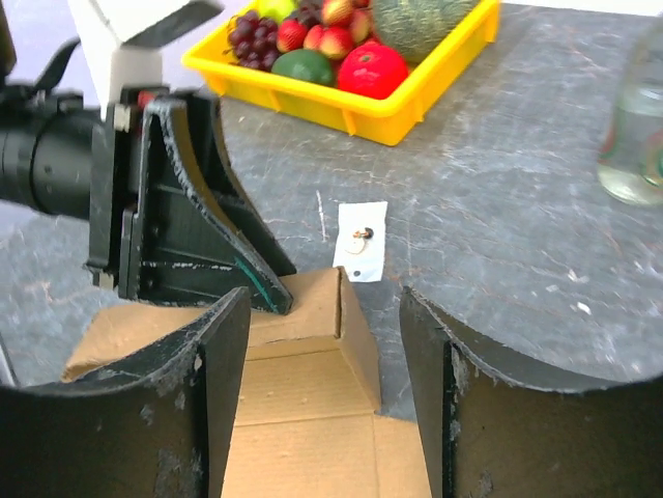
the surface at column 35, row 319 compared to the surface at column 182, row 381, nearer ... the surface at column 182, row 381
range to the surface at column 518, row 30 ... 47.7 centimetres
line length the surface at column 462, row 160 to the surface at column 577, row 381 ... 34.6 centimetres
range to the surface at column 543, row 34 ... 45.9 centimetres
the surface at column 577, row 381 observed depth ... 6.7 centimetres
camera-to-surface at column 167, row 139 distance ... 17.4 centimetres
estimated depth of the surface at column 462, row 160 ... 38.5 centimetres
